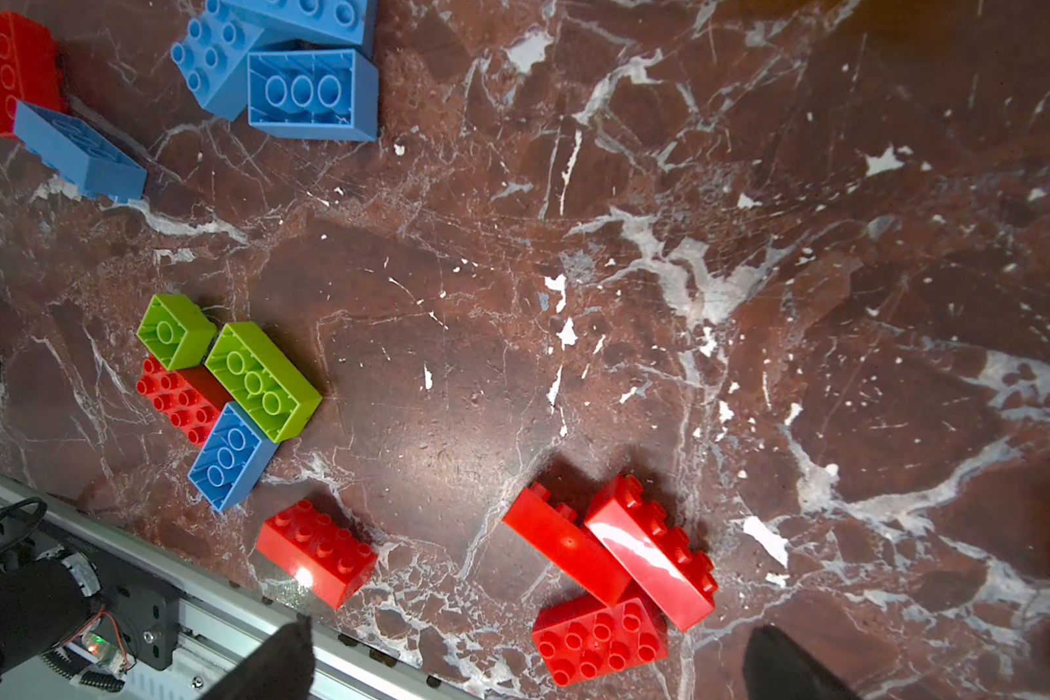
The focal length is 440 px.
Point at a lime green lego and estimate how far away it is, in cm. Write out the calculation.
Pixel: (280, 399)
Edge pixels: (220, 334), (304, 426)
Span in pixels = sqrt((304 - 220)**2 + (426 - 334)**2) = 125 px
Real span ~ 7.1 cm
Distance = focal length * real span / span in pixels = 440 * 7.1 / 125 = 25.0 cm
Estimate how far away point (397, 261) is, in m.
0.244
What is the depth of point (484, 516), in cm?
25.5
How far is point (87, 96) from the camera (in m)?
0.289
